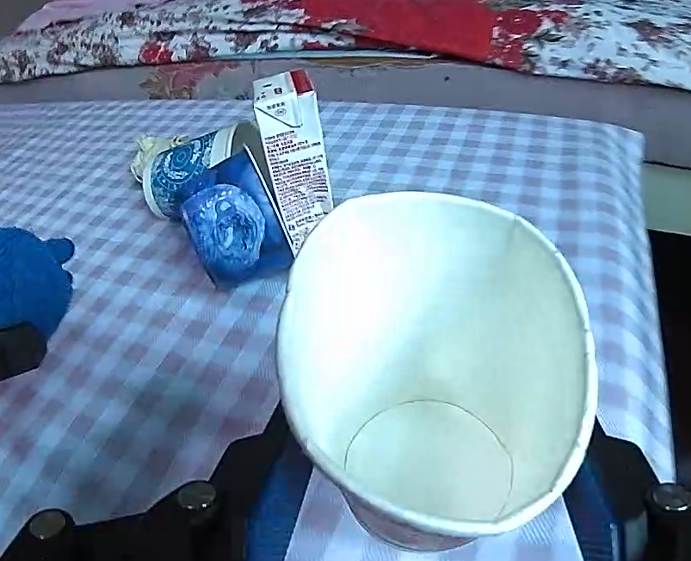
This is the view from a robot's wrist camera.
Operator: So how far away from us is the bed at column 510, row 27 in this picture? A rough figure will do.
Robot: The bed at column 510, row 27 sits about 53 cm away.
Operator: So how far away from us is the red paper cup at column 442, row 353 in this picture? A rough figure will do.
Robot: The red paper cup at column 442, row 353 sits about 13 cm away.
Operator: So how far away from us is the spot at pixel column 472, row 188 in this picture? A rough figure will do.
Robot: The spot at pixel column 472, row 188 sits about 39 cm away.
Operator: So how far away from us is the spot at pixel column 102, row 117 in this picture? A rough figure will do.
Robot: The spot at pixel column 102, row 117 sits about 64 cm away.
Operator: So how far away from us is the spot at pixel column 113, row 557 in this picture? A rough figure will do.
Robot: The spot at pixel column 113, row 557 sits about 7 cm away.
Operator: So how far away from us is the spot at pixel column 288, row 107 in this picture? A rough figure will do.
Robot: The spot at pixel column 288, row 107 sits about 29 cm away.
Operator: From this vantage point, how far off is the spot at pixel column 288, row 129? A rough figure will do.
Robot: 30 cm.
